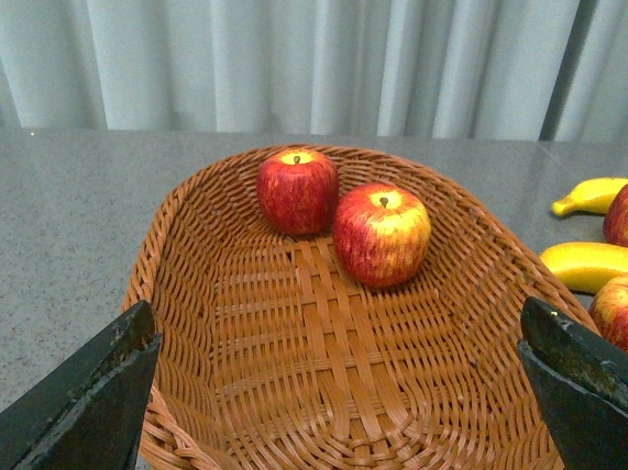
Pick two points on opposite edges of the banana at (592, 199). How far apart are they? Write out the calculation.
True size ≈ 3.5 cm
Opposite edges: (591, 179), (594, 212)
Size in pixels = sqrt((594 - 591)^2 + (212 - 179)^2) = 33 px
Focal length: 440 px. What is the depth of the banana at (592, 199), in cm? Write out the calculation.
Depth = focal length * true size / size in pixels = 440 * 3.5 / 33 = 46.7 cm
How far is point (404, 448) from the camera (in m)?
0.217
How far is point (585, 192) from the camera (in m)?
0.446
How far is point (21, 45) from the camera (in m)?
0.614
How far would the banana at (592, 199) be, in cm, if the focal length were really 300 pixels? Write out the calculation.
Depth = focal length * true size / size in pixels = 300 * 3.5 / 33 = 31.8 cm
